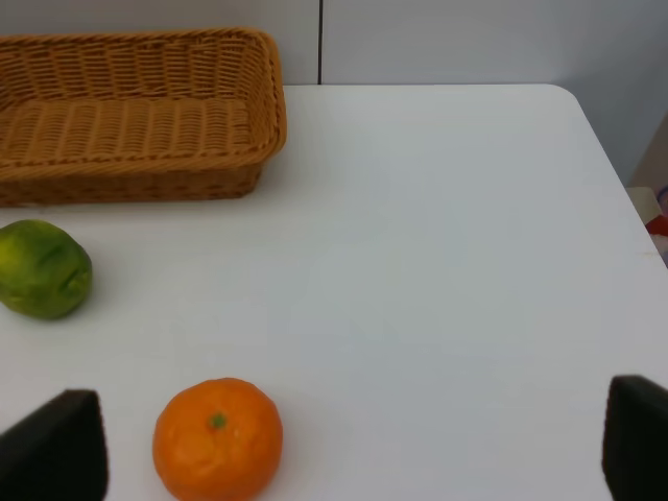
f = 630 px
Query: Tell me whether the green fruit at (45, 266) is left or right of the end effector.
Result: Looks like left.
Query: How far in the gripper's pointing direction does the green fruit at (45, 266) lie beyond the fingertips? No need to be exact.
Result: That'd be 28 centimetres.
